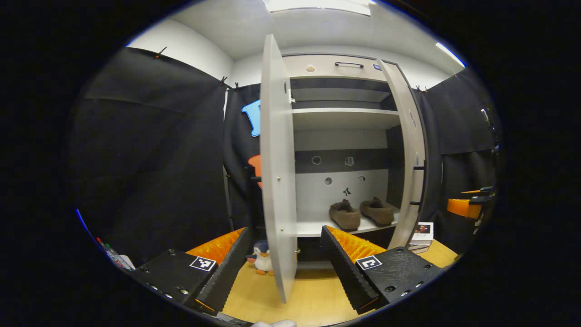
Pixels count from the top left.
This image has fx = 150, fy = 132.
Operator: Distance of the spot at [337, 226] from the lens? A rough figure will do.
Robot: 46 cm.
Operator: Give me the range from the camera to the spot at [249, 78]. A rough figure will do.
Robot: 135 cm.
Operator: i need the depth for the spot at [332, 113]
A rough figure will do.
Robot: 42 cm.
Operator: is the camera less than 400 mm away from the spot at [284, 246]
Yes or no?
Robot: Yes.
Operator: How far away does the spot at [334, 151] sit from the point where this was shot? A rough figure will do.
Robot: 68 cm.
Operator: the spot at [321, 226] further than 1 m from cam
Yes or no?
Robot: No.
